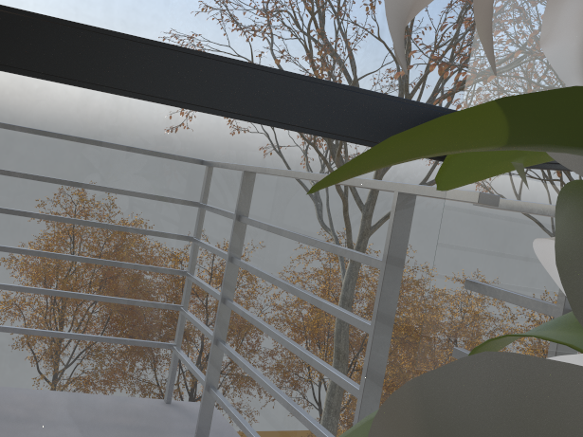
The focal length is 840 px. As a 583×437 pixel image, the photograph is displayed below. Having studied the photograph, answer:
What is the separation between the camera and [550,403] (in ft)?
0.67

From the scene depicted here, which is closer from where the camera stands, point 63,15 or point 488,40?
point 488,40

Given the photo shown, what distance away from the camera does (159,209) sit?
150 inches

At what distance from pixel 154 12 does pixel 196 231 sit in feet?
12.8

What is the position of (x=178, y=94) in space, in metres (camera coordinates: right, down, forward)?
(-0.18, -0.19, 1.30)

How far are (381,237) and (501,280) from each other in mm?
700

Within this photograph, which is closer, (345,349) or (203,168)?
(203,168)

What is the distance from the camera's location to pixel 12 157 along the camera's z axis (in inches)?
138

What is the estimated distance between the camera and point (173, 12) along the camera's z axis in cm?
379

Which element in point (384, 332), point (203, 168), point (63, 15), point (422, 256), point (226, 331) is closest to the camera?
point (63, 15)

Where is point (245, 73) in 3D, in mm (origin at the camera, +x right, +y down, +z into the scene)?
(-73, -232, 1336)

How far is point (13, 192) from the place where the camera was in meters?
3.52

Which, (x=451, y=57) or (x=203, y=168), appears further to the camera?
(x=451, y=57)

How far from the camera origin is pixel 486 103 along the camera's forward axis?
201 millimetres

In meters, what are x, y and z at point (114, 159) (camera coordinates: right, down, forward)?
(-0.78, -0.26, 3.70)

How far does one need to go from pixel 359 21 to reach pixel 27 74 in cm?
304

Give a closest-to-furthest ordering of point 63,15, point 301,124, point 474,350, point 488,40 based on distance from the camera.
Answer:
point 488,40 → point 474,350 → point 301,124 → point 63,15

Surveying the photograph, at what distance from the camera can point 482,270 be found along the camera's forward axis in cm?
381

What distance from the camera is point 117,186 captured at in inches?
148

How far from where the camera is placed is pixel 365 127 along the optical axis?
1.42 meters

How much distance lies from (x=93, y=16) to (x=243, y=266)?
3.61m

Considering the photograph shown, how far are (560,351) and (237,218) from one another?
285cm

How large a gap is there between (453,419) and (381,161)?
0.07 meters
